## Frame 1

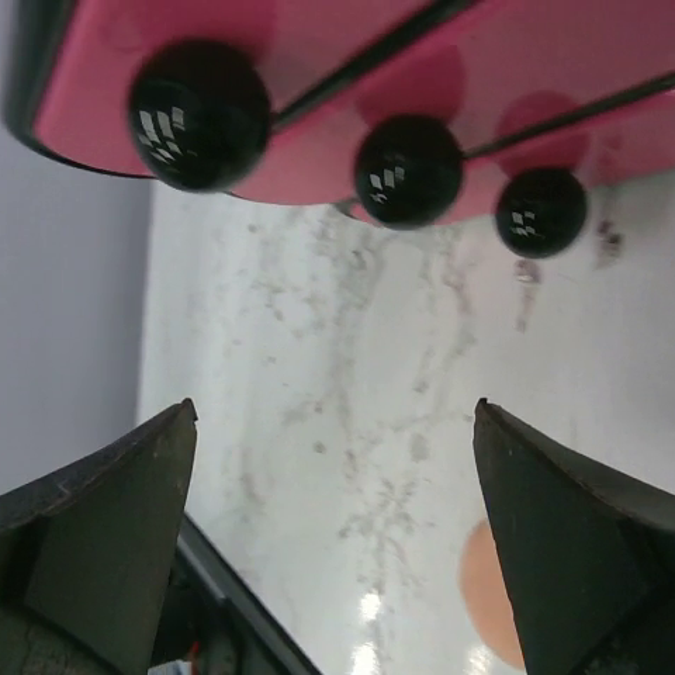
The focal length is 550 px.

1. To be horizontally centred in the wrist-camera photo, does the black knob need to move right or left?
right
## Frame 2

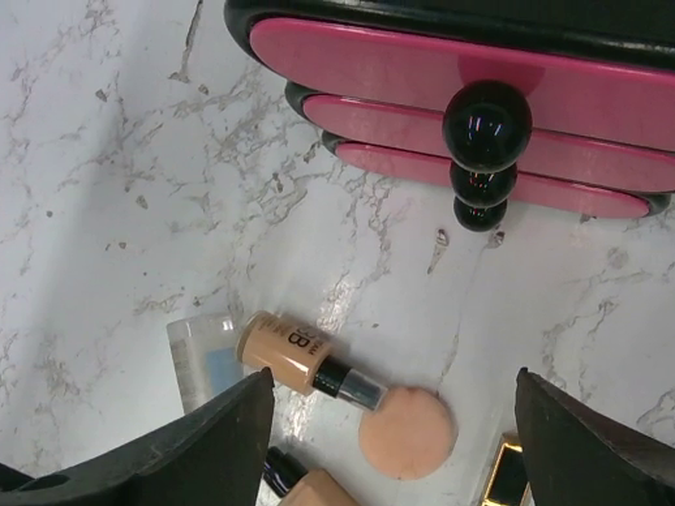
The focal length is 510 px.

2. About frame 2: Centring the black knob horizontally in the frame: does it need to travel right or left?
left
